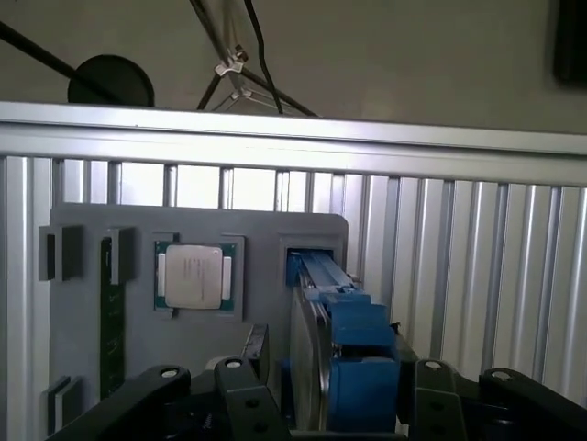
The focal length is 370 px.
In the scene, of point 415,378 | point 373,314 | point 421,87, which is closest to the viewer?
point 415,378

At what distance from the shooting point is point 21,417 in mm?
256

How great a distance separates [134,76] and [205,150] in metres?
0.83

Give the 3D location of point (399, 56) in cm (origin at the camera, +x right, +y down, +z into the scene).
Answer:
(31.3, -49.7, 106.3)

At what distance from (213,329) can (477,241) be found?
0.20 meters

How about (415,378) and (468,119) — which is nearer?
(415,378)

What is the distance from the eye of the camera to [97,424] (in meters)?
0.08

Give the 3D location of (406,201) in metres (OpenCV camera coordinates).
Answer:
(0.082, -0.017, 0.262)

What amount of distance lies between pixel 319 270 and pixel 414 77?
104.8cm

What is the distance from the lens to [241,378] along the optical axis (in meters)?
0.10

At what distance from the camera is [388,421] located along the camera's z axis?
0.11 meters

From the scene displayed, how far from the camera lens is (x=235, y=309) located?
0.25 meters

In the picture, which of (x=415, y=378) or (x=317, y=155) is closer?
(x=415, y=378)

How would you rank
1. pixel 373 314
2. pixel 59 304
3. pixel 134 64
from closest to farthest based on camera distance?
1. pixel 373 314
2. pixel 59 304
3. pixel 134 64

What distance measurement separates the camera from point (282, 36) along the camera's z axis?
3.416 feet

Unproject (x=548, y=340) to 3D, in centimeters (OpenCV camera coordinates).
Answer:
(19.1, 8.6, 26.9)

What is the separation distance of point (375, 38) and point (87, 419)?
1178 mm

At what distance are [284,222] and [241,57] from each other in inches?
20.07

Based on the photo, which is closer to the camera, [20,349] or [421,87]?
[20,349]

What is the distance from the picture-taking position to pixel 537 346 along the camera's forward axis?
0.883 ft

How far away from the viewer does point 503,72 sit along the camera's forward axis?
1079mm

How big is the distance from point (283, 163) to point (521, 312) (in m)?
0.21

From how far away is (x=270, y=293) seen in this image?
0.829 feet
